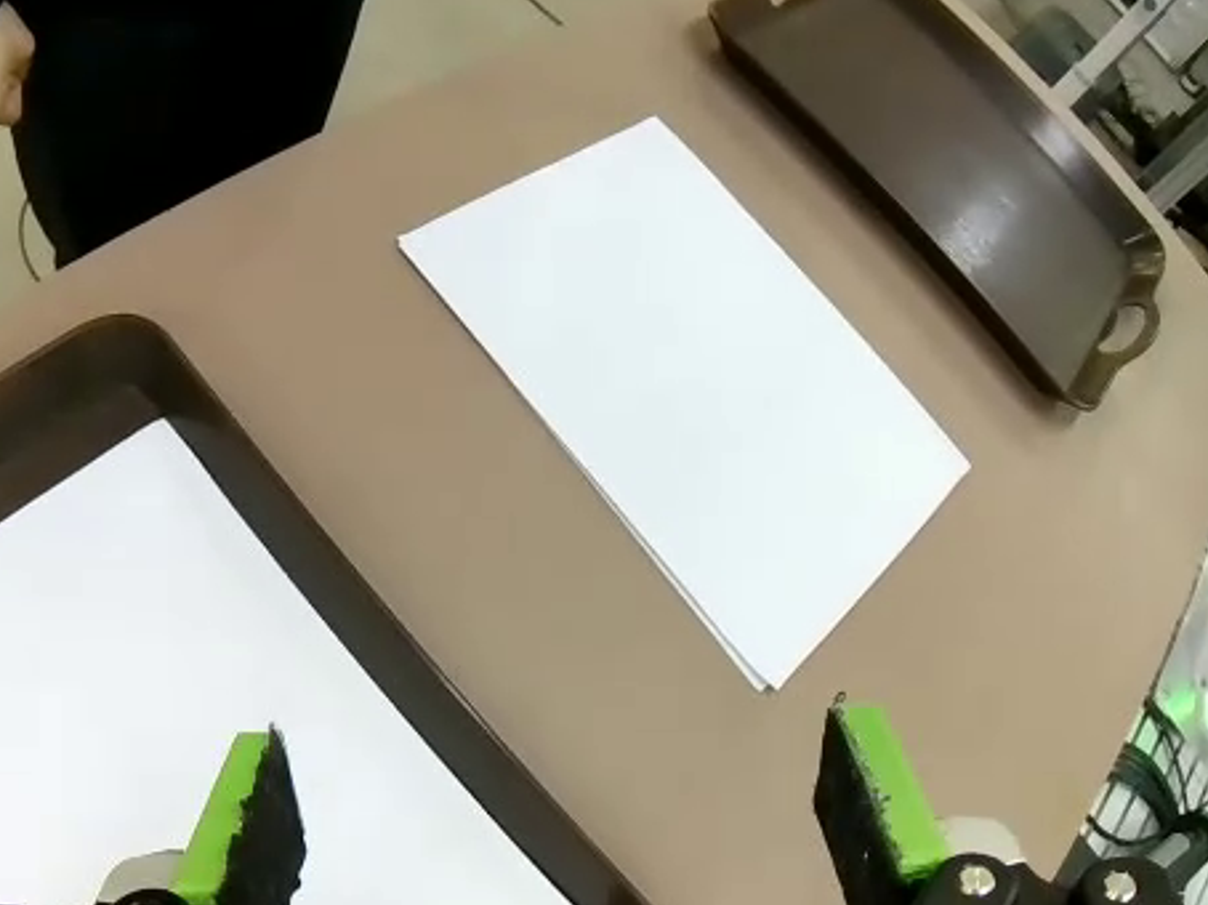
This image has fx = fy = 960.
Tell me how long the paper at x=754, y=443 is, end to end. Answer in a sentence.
The true length of the paper at x=754, y=443, not its pixel size, is 297 mm.
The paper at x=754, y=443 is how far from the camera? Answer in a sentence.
The distance from the camera to the paper at x=754, y=443 comes out to 506 mm.
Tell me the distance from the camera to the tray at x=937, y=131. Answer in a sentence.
From the viewpoint of this photo, the tray at x=937, y=131 is 676 mm away.
